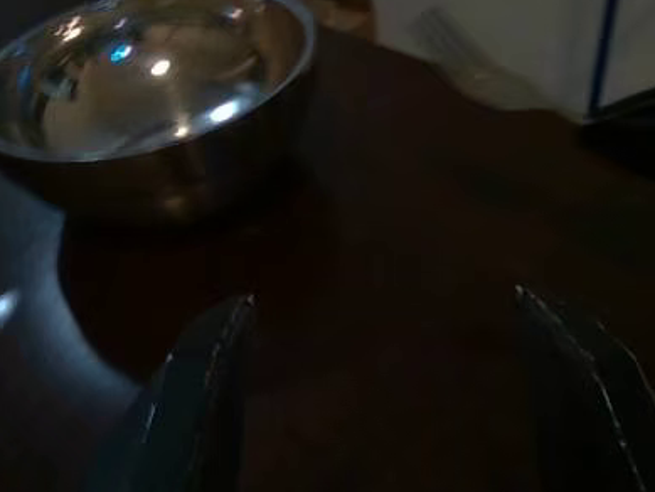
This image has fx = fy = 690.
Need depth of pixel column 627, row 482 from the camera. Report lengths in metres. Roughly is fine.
Approximately 0.07 m.

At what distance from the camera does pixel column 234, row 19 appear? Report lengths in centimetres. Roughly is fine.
Approximately 37 cm.

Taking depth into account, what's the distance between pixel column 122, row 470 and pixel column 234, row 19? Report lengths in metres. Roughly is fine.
Approximately 0.34 m.

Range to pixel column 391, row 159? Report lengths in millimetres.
Approximately 350 mm.

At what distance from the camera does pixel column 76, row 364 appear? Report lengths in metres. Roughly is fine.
Approximately 0.27 m.

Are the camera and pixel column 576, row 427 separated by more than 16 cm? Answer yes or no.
No.

